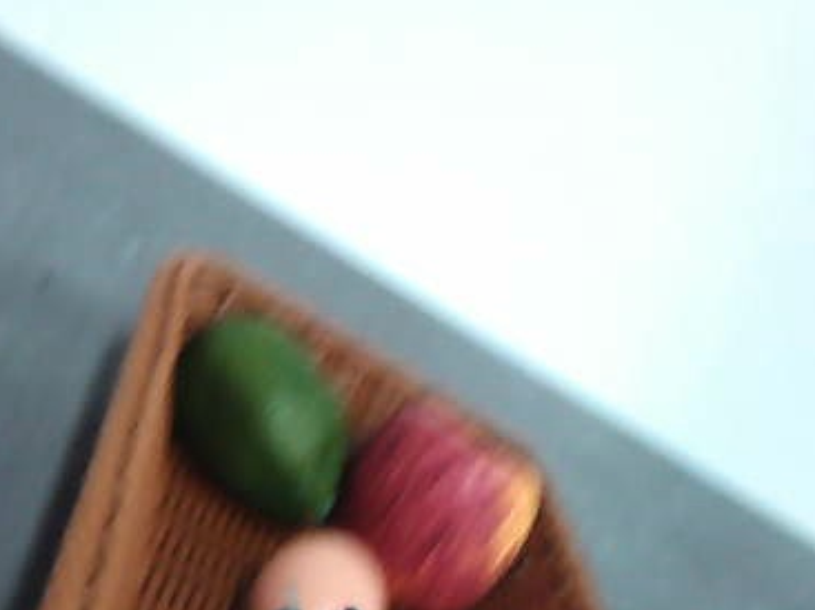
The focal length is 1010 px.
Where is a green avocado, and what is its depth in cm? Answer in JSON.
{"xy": [260, 422], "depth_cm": 36.2}
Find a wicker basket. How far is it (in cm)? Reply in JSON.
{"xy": [161, 551], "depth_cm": 33.9}
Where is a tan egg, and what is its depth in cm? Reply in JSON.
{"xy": [325, 573], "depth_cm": 31.6}
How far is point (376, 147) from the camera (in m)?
0.724
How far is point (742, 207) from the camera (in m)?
0.751
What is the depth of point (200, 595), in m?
0.333
